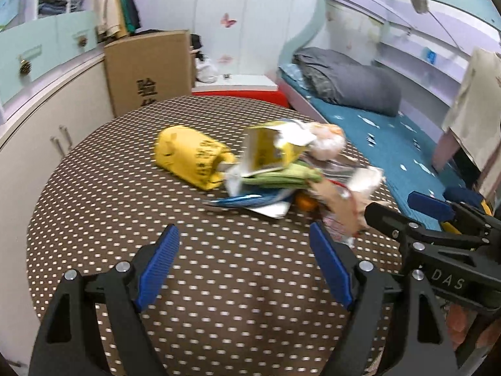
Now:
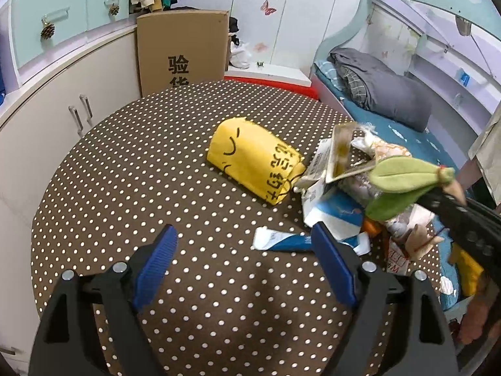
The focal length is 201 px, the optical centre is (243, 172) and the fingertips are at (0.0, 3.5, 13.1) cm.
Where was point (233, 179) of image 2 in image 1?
[178, 175]
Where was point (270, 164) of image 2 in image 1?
[194, 156]
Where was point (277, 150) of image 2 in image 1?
[201, 144]
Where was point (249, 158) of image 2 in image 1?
[182, 155]
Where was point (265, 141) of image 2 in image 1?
[194, 139]
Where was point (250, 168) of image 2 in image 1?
[185, 163]
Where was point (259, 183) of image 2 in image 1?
[192, 174]
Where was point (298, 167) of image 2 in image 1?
[224, 156]
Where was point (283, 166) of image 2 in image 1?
[205, 156]
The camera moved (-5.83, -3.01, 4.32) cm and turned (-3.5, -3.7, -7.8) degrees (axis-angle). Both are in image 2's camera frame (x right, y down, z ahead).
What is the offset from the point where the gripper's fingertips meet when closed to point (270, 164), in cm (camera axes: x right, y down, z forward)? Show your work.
Same point in image 1: (194, 156)
Lens distortion: small
Without the rotation = (194, 156) rotated by (3.5, 3.7, 7.8) degrees = (211, 138)
Parallax in x = 211 - 270 = -59 px
Pixels from centre = 211 - 243 = -32 px
Depth = (focal length × move right - pixels from centre × move ahead) / parallax = (201 × (-5.83) - (-32) × 4.32) / (-59) = (-1171.83 - (-138.24)) / (-59) = -1033.59 / (-59) = 17.5 cm
Right of the camera = (x - centre x) × depth / focal length = (270 - 243) × 17.5 / 201 = 2.4 cm
Down from the camera = (y - centre y) × depth / focal length = (164 - 172) × 17.5 / 201 = -0.7 cm
From the fingertips = (right, down, depth) - fingertips = (2.4, -0.7, 17.5) - (0.0, 3.5, 13.1) = (2.4, -4.2, 4.4) cm
Between the fingers? no
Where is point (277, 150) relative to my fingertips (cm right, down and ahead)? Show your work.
Same point in image 1: (201, 144)
Lens distortion: small
Without the rotation = (201, 144) rotated by (3.5, 3.7, 7.8) degrees = (219, 127)
Parallax in x = 219 - 277 = -58 px
Pixels from centre = 219 - 243 = -24 px
Depth = (focal length × move right - pixels from centre × move ahead) / parallax = (201 × (-5.83) - (-24) × 4.32) / (-58) = (-1171.83 - (-103.68)) / (-58) = -1068.15 / (-58) = 18.4 cm
Right of the camera = (x - centre x) × depth / focal length = (277 - 243) × 18.4 / 201 = 3.1 cm
Down from the camera = (y - centre y) × depth / focal length = (150 - 172) × 18.4 / 201 = -2.0 cm
From the fingertips = (right, down, depth) - fingertips = (3.1, -2.0, 18.4) - (0.0, 3.5, 13.1) = (3.1, -5.5, 5.3) cm
Between the fingers? no
